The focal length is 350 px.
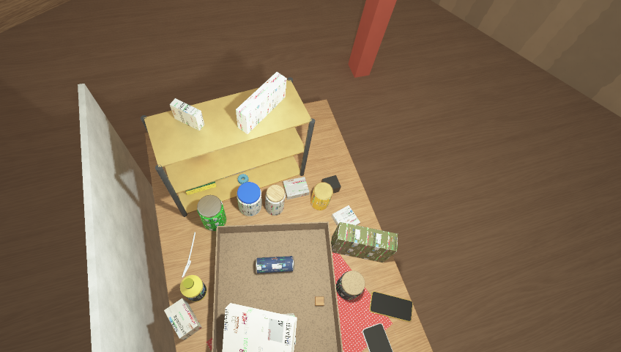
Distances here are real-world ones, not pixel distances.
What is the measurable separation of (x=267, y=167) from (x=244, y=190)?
22.0 centimetres

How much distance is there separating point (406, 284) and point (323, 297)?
2.837 ft

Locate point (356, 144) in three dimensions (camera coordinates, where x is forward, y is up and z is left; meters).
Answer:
(2.304, 0.203, -0.299)

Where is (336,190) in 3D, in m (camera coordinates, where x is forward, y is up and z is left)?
(1.413, -0.057, -0.104)

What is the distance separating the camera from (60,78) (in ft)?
7.476

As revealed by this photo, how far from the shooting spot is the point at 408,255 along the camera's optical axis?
1998 mm

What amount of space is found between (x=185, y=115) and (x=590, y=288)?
93.15 inches

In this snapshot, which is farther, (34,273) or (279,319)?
(34,273)

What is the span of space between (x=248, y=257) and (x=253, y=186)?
255mm

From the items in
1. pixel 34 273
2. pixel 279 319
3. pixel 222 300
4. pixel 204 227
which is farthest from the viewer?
pixel 34 273

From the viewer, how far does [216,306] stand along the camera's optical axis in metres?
1.155

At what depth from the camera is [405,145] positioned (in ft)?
7.697

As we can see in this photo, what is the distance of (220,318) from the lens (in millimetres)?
1171

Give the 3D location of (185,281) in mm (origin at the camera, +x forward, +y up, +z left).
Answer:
(1068, -320, 378)

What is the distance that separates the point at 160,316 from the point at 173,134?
0.802 m

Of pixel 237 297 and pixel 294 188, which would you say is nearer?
pixel 237 297

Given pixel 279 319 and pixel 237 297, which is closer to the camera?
pixel 279 319

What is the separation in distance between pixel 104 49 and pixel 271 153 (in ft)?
6.222

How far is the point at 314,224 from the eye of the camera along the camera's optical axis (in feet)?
4.265

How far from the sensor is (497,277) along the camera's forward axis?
1999 mm

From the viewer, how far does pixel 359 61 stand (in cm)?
242.5

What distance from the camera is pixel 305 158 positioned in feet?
4.352

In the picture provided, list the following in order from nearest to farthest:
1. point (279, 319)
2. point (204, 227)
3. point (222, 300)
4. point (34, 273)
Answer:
point (279, 319), point (222, 300), point (204, 227), point (34, 273)
